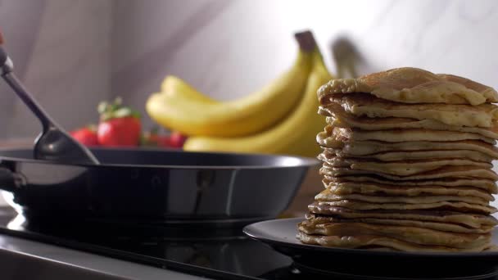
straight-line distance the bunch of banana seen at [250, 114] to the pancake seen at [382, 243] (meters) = 0.479
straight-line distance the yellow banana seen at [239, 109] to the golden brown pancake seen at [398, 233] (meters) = 0.487
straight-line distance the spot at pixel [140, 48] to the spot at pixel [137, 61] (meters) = 0.018
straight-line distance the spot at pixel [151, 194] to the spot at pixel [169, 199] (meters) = 0.013
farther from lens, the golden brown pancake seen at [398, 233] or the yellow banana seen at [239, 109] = yellow banana
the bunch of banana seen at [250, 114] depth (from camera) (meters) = 1.087
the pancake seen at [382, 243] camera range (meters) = 0.621
